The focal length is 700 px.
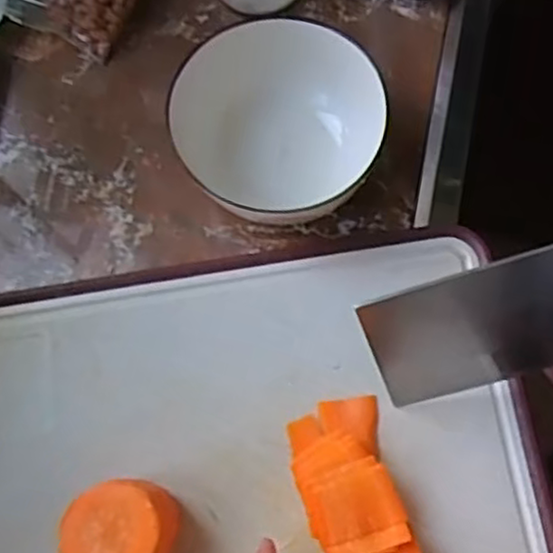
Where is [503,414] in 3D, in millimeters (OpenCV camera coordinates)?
(143, 87, 427)

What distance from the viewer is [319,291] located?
0.462 meters

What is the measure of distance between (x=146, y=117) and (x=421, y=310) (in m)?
0.276

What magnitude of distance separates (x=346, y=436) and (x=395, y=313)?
0.315 feet

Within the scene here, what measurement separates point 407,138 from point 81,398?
0.941ft

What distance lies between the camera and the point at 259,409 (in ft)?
1.458

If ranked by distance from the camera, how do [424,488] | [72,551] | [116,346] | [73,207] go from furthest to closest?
[73,207] > [116,346] > [424,488] > [72,551]

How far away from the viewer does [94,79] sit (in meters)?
0.547

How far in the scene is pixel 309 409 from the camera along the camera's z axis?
43.8 centimetres

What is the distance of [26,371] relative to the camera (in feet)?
1.534

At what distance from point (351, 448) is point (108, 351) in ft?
0.556

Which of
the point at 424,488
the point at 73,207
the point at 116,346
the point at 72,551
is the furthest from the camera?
the point at 73,207

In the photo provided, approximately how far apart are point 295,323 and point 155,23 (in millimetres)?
272

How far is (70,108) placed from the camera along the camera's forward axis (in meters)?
0.543

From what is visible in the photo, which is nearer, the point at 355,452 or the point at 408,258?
the point at 355,452

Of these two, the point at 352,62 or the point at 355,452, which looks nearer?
the point at 355,452

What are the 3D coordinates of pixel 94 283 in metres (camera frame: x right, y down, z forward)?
(-0.117, 0.005, 0.477)

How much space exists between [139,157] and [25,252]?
10.2 centimetres

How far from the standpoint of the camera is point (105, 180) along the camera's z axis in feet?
1.708

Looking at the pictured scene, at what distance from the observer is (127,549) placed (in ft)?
1.249

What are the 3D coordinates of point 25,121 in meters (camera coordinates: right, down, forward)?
(-0.182, -0.114, 0.542)

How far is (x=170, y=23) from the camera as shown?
1.837 ft
